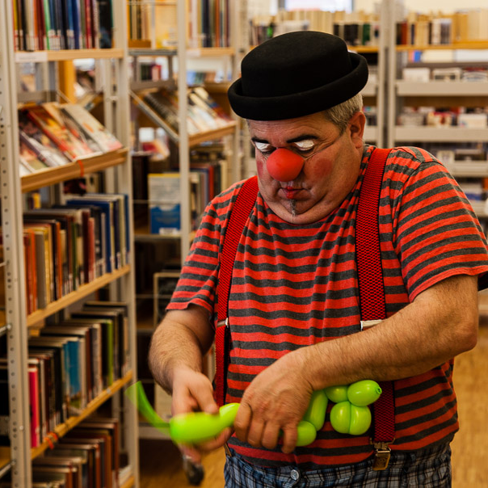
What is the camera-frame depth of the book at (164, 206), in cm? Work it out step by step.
Edge pixels: (164, 173), (165, 233)
Physical span across the view ~ 24.2 cm
Apparent span = sqrt((165 - 164)**2 + (233 - 173)**2) = 60 px
Focal length ~ 850 px
Depth = focal length * physical span / apparent span = 850 * 24.2 / 60 = 342.8 cm
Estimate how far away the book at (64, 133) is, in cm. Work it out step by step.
Edge pixels: (35, 105), (85, 157)
Physical span across the view ~ 22.0 cm
Apparent span = sqrt((85 - 35)**2 + (157 - 105)**2) = 72 px
Depth = focal length * physical span / apparent span = 850 * 22.0 / 72 = 259.7 cm
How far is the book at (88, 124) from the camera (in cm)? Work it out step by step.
Edge pixels: (69, 103), (114, 150)
Physical span across the view ~ 21.4 cm
Apparent span = sqrt((114 - 69)**2 + (150 - 103)**2) = 65 px
Depth = focal length * physical span / apparent span = 850 * 21.4 / 65 = 279.8 cm
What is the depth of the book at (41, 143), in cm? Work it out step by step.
Edge pixels: (19, 111), (66, 164)
Physical span across the view ~ 19.8 cm
Apparent span = sqrt((66 - 19)**2 + (164 - 111)**2) = 71 px
Depth = focal length * physical span / apparent span = 850 * 19.8 / 71 = 237.0 cm
